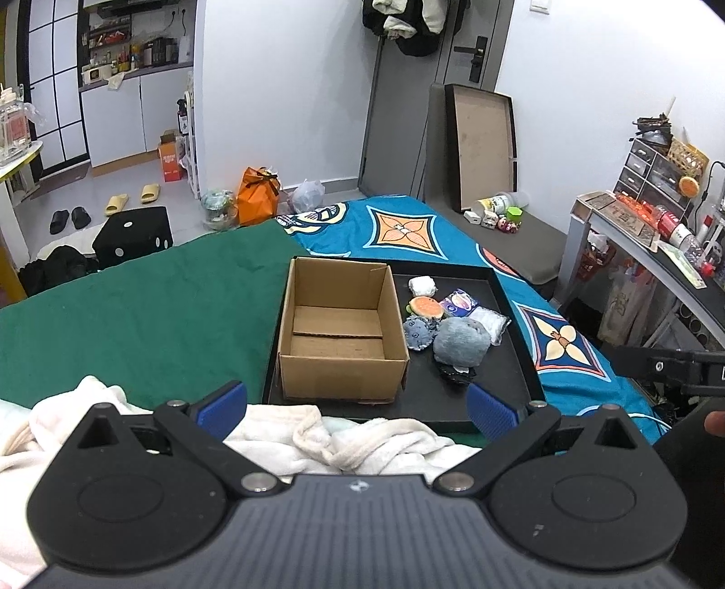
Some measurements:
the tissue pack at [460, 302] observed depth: 59 cm.
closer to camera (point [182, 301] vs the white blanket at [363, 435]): The white blanket at [363, 435].
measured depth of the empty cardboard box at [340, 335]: 52 cm.
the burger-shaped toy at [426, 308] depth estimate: 56 cm.
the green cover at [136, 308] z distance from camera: 53 cm.
